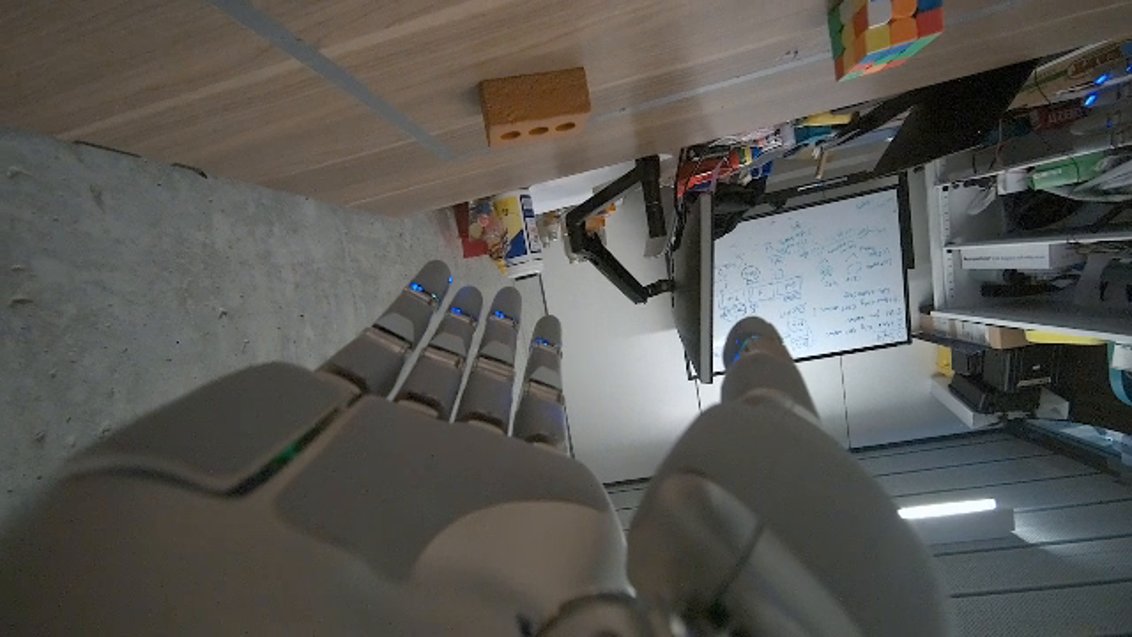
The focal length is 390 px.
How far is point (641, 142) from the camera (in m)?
0.640
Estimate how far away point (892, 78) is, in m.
0.586
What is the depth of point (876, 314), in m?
2.054
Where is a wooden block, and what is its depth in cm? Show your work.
Pixel: (536, 105)
Edges: (484, 114), (589, 99)
Size in pixels = sqrt((589 - 484)^2 + (114 - 99)^2) = 106 px
Actual size ≈ 9.9 cm
Distance = focal length * actual size / size in pixels = 390 * 9.9 / 106 = 36.4 cm
